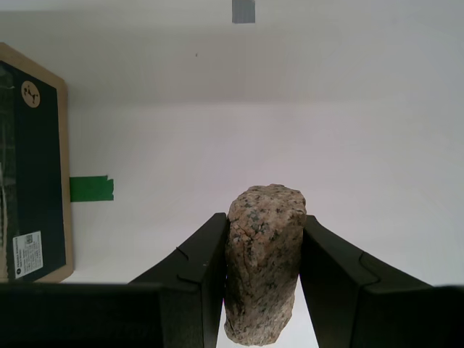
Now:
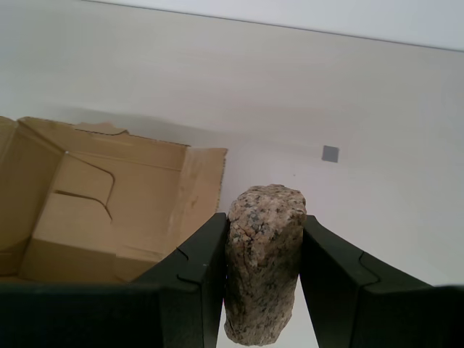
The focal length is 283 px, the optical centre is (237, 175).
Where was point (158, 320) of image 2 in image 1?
on the gripper
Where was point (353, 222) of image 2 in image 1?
[288, 104]
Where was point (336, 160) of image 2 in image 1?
[251, 19]
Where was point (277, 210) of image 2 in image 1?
moved
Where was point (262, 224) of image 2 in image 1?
moved
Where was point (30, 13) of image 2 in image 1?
out of view
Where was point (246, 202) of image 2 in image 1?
moved
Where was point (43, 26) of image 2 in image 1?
out of view
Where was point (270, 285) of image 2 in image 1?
on the gripper
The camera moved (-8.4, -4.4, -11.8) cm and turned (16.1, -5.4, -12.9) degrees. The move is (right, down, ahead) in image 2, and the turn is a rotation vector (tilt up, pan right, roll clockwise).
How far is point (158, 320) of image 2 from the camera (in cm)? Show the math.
In image 1: it moves with the camera, so can't triangulate
Depth by eye ≈ 3.7 cm
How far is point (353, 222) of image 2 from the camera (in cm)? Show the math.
In image 1: (288, 104)
Lens distortion: small
Corrected for the turn = (288, 104) rotated by (-16.1, 5.4, 12.9) degrees = (320, 200)
Parallax in x = 320 - 353 = -33 px
Pixels from centre = 320 - 237 = 83 px
Depth = (focal length * move right - pixels from centre * move ahead) / parallax = (283 * (-8.4) - 83 * (-11.8)) / (-33) = (-2377.2 - (-979.4)) / (-33) = -1397.8 / (-33) = 42.4 cm
